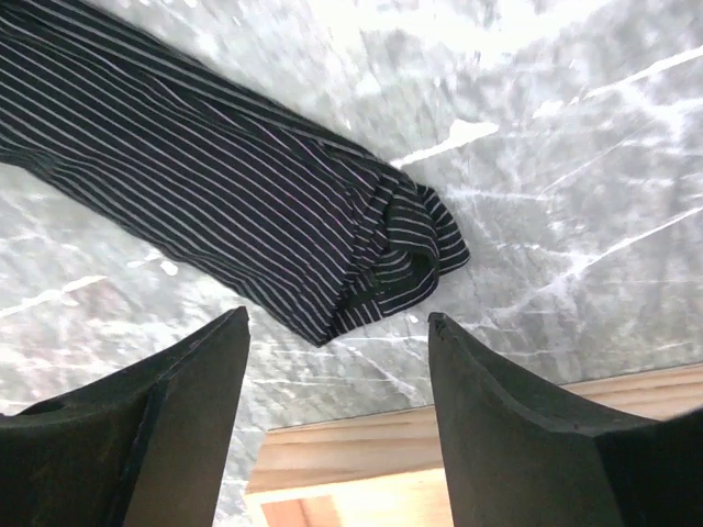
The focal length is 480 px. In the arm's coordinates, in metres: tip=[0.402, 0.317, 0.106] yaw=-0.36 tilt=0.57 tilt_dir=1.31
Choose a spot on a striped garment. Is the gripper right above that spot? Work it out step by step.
Striped garment: pixel (32, 79)
Spot straight below the gripper: (351, 254)
Offset right in the image ≈ -0.139 m
Offset up in the image ≈ 0.076 m
Image right, in the arm's axes = (cos(yaw), sin(yaw)) = (cos(-0.36), sin(-0.36)) = (0.936, -0.352)
Image up, in the arm's axes = (-sin(yaw), cos(yaw)) = (0.352, 0.936)
Move = offset right × image right + offset up × image up = -0.139 × (0.936, -0.352) + 0.076 × (0.352, 0.936) = (-0.103, 0.120) m
New position = tip + move = (0.402, 0.317) + (-0.103, 0.120) = (0.299, 0.437) m
Length of the move = √((-0.103)² + 0.120²) = 0.158 m
Lined up (within 0.02 m)? 0.158 ≥ 0.02, so no
